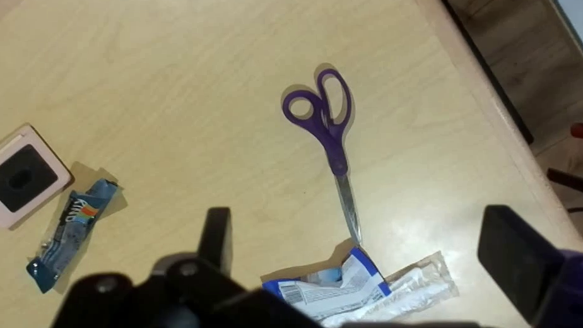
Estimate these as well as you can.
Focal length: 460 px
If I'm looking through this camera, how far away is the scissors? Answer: 508 mm
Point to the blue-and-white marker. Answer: This image doesn't seem to have a blue-and-white marker in it.
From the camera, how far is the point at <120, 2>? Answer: 496 mm
